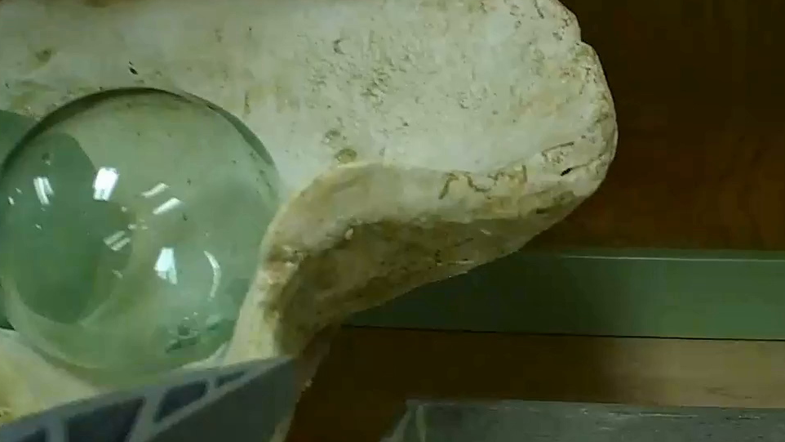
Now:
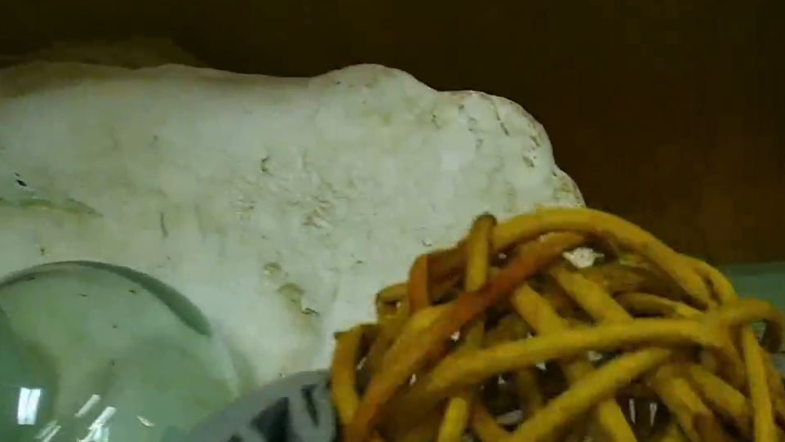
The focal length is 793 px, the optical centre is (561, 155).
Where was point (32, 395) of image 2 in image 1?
[107, 177]
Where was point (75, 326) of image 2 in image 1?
[158, 126]
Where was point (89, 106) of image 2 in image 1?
[200, 5]
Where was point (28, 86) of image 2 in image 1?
out of view
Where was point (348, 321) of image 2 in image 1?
[391, 177]
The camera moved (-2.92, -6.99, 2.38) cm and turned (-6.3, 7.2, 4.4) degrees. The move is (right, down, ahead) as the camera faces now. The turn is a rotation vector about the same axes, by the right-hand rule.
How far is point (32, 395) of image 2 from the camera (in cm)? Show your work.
Match in image 1: (107, 177)
Lens distortion: too large to triangulate
Estimated depth ~ 19.0 cm
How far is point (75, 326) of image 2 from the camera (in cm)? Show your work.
Match in image 1: (158, 126)
Lens distortion: too large to triangulate
Estimated depth ~ 20.2 cm
